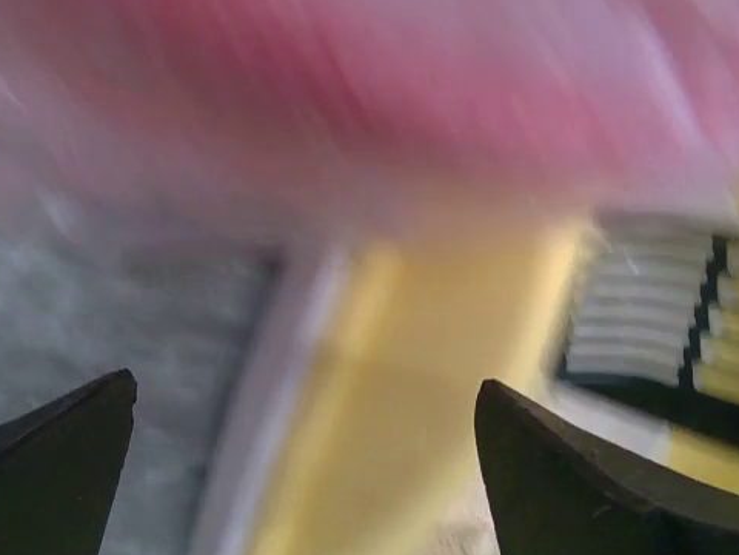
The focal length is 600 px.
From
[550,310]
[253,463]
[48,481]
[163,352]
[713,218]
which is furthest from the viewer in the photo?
[713,218]

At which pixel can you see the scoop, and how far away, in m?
(698, 338), 0.389 m

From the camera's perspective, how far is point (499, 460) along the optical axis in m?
0.127

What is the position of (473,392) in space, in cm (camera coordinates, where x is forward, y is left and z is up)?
(19.5, -3.3, -3.7)

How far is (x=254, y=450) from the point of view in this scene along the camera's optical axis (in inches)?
8.82

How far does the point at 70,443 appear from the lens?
107 millimetres

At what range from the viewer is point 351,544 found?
212mm

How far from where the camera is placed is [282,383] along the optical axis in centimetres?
22.3

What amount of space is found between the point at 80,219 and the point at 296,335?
0.107 m

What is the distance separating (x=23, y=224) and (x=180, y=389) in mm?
103

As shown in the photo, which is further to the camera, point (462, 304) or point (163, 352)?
point (163, 352)

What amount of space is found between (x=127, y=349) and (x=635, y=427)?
328 mm

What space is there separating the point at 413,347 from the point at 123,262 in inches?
5.37

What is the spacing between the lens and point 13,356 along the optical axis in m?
0.243

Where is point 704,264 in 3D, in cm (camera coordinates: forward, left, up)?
(39.4, -21.0, 0.8)

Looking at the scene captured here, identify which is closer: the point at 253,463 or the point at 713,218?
the point at 253,463

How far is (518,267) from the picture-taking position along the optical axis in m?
0.196

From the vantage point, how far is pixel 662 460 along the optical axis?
1.283 ft
